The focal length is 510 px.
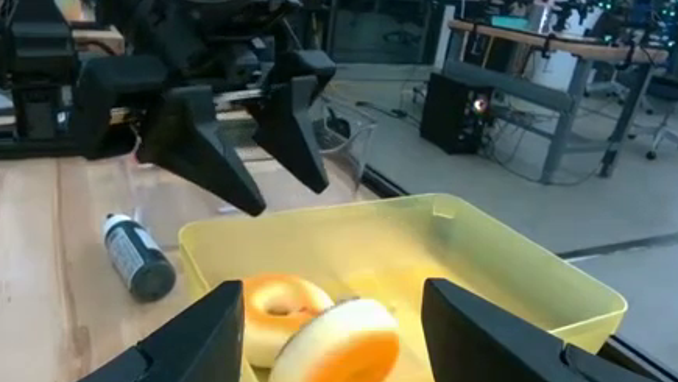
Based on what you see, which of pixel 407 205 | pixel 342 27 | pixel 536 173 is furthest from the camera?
pixel 342 27

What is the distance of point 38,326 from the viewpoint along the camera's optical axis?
1.079 ft

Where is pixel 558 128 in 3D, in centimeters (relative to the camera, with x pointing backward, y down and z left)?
(-312.3, -36.3, -128.6)

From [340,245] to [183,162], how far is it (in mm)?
176

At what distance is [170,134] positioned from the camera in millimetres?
279

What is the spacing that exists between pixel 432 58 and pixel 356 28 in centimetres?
88.9

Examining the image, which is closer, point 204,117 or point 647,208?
point 204,117

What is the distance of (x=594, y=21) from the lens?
3.184 meters

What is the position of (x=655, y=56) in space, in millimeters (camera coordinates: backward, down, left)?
(-3055, -754, -1783)

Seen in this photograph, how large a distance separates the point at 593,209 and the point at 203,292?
3.071m

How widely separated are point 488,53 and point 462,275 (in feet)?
11.253

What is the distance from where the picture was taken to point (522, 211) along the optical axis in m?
2.830

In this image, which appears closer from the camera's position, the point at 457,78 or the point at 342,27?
the point at 457,78

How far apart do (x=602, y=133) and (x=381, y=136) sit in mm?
1538

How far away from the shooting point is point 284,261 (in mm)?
406

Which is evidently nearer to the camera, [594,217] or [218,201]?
[218,201]

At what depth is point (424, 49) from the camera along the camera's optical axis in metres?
5.250

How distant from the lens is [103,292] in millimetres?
374

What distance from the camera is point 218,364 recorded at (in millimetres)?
80

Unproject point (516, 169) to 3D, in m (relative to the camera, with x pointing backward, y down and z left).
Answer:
(-3.447, -0.139, -1.156)

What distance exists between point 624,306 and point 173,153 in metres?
0.301

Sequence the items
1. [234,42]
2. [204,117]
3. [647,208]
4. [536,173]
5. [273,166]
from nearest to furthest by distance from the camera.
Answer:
[204,117] < [234,42] < [273,166] < [647,208] < [536,173]

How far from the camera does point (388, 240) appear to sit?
454mm
